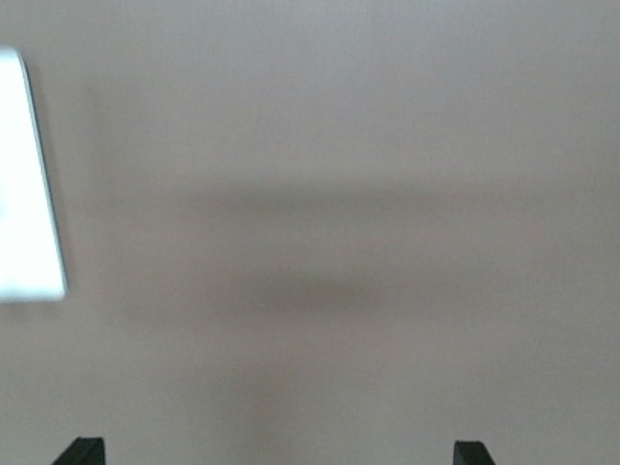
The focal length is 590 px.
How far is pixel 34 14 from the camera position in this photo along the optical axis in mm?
539

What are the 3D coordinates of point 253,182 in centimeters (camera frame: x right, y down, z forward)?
(-5.4, -4.9, 57.2)

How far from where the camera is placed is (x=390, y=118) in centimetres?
54.5

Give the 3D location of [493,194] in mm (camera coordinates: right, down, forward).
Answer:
(176, -36, 560)

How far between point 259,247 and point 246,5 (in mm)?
229

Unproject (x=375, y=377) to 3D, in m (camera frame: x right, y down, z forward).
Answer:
(0.070, 0.156, 0.628)

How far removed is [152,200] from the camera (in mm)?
585

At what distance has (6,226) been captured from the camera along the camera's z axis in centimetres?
59.8

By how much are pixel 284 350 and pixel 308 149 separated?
0.713 feet

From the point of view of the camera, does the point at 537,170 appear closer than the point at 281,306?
Yes

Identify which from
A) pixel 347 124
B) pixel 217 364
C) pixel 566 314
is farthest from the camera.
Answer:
pixel 217 364

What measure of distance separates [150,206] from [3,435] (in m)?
0.344

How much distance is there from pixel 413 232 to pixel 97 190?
315mm

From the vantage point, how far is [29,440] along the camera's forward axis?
685mm

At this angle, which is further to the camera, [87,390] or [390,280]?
[87,390]

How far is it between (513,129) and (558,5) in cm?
11.2

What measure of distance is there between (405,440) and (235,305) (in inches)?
9.55

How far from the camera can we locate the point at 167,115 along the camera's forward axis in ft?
1.832

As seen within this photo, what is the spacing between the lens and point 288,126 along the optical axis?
1.815 feet

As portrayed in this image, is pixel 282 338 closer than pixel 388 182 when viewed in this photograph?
No

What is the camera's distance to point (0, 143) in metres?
0.573

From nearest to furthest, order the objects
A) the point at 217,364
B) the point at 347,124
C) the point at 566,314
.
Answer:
the point at 347,124 < the point at 566,314 < the point at 217,364

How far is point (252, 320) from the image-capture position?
61.7cm
